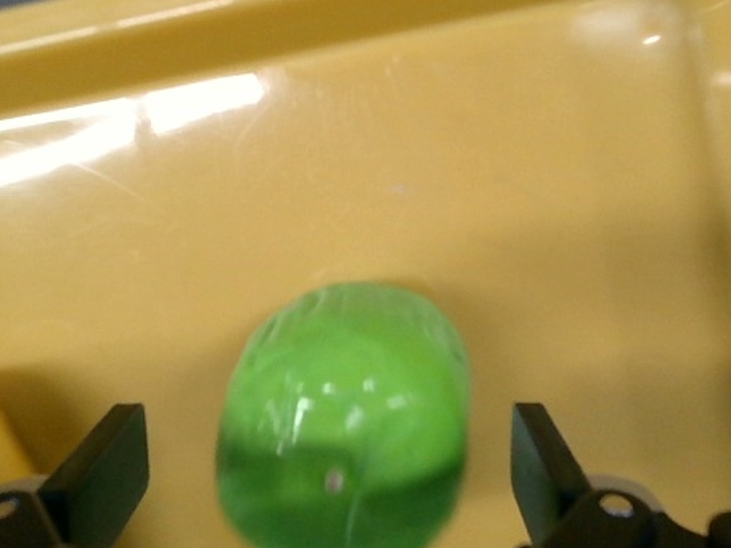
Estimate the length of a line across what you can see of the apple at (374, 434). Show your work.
True size ≈ 6.2 cm
Edge pixels: (220, 424), (466, 440)
Size in pixels = sqrt((466 - 220)^2 + (440 - 424)^2) = 247 px
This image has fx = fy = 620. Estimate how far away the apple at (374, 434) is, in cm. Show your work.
Distance from the camera = focal length * true size / size in pixels = 620 * 6.2 / 247 = 15.6 cm
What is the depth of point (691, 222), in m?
0.201
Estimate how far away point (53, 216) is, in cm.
21.5
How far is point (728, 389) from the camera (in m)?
0.202
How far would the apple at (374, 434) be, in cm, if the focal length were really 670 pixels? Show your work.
Distance from the camera = focal length * true size / size in pixels = 670 * 6.2 / 247 = 16.8 cm
